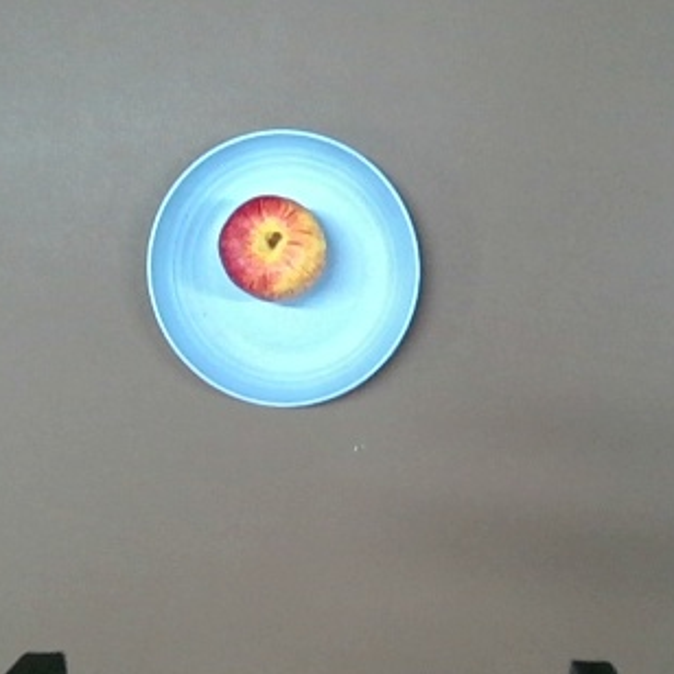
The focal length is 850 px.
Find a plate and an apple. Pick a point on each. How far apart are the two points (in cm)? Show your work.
Plate: pixel (289, 353), depth ≈ 63.5 cm
Apple: pixel (270, 237), depth ≈ 57.3 cm
Gap in the image plane ≈ 7.6 cm
Depth gap = 63.5 - 57.3 = 6.2 cm
Straight-line distance = sqrt(gap in the image plane^2 + depth gap^2) = sqrt(7.6^2 + 6.2^2) = 9.8 cm
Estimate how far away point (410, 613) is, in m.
0.668
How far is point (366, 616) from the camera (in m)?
0.670
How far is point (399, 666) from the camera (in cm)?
67.4
